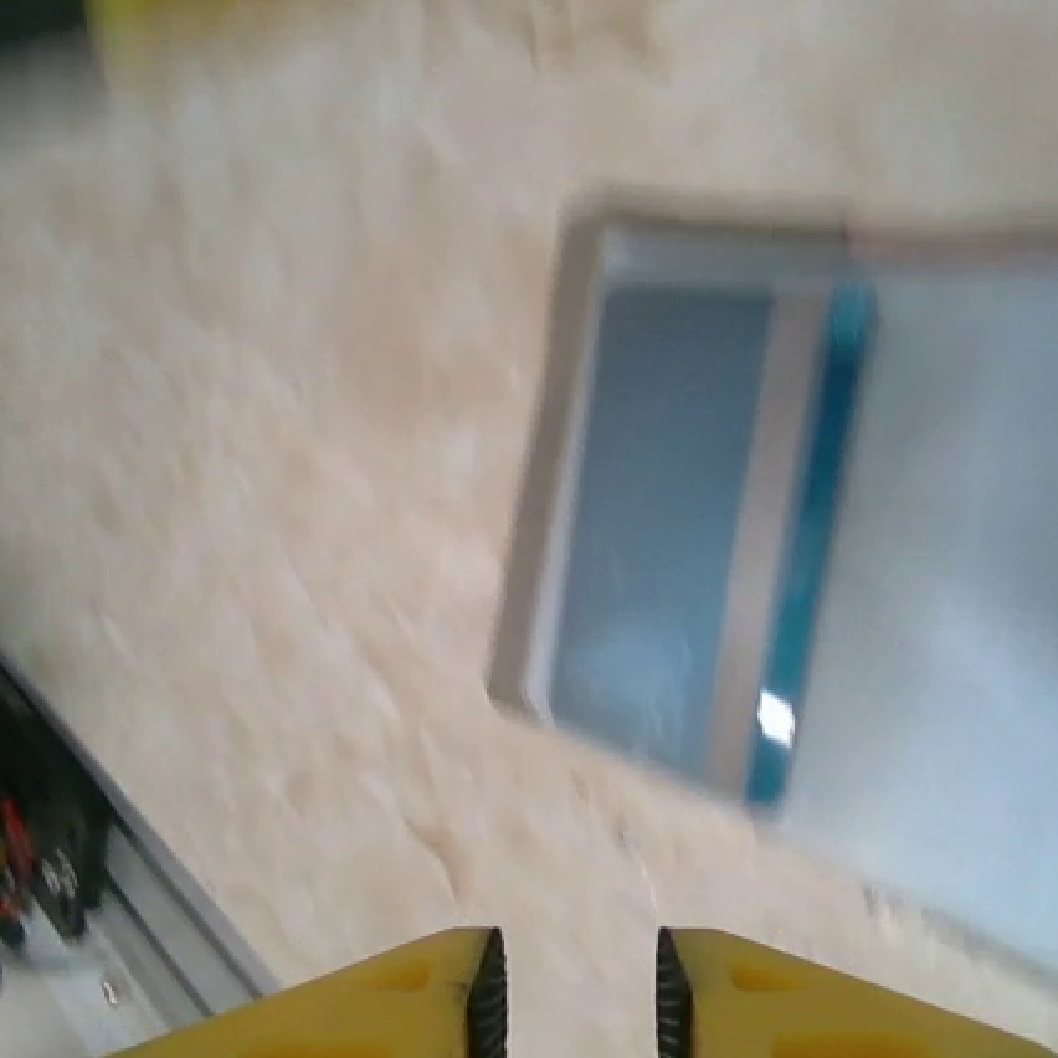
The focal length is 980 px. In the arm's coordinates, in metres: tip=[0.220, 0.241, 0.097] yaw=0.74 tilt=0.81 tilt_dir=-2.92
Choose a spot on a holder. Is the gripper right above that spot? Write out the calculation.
Holder: pixel (1024, 624)
Spot straight below the gripper: (940, 792)
Error right in the picture ~ 0.011 m
Error up in the picture ~ 0.027 m
Picture right, in the arm's axes = (cos(yaw), sin(yaw)) = (cos(0.74), sin(0.74)) = (0.738, 0.674)
Picture up, in the arm's axes = (-sin(yaw), cos(yaw)) = (-0.674, 0.738)
Move = error right * picture right + error up * picture up = 0.011 * (0.738, 0.674) + 0.027 * (-0.674, 0.738) = (-0.010, 0.027) m
Goal = tip + move = (0.220, 0.241) + (-0.010, 0.027) = (0.210, 0.268) m
Length of the move = sqrt((-0.010)**2 + 0.027**2) = 0.029 m
Lined up (within 0.02 m)? 0.029 >= 0.02, so no
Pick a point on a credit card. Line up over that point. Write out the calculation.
Credit card: pixel (805, 584)
Spot straight below the gripper: (940, 792)
Error right in the picture ~ -0.020 m
Error up in the picture ~ 0.033 m
Picture right, in the arm's axes = (cos(yaw), sin(yaw)) = (cos(0.74), sin(0.74)) = (0.738, 0.674)
Picture up, in the arm's axes = (-sin(yaw), cos(yaw)) = (-0.674, 0.738)
Move = error right * picture right + error up * picture up = -0.020 * (0.738, 0.674) + 0.033 * (-0.674, 0.738) = (-0.037, 0.011) m
Goal = tip + move = (0.220, 0.241) + (-0.037, 0.011) = (0.183, 0.252) m
Length of the move = sqrt((-0.037)**2 + 0.011**2) = 0.039 m
Lined up before the move (within 0.02 m)? 0.039 >= 0.02, so no
